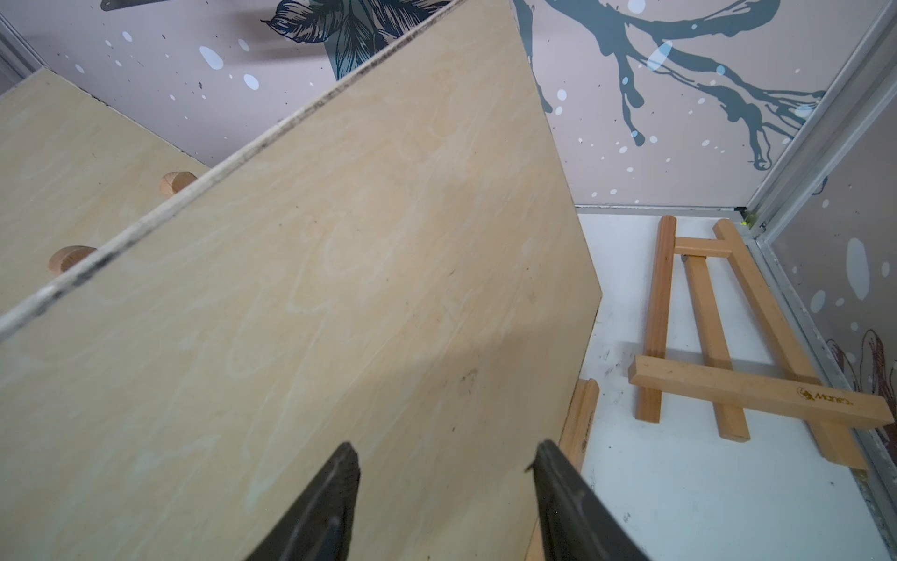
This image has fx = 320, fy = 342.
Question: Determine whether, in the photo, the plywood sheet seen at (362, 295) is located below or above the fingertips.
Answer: above

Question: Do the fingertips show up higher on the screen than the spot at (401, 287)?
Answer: no

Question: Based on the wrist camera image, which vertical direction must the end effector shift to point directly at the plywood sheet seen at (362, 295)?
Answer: up

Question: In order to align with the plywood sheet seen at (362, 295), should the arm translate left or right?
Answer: left

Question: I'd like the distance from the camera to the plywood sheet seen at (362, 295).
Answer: 0.133 metres

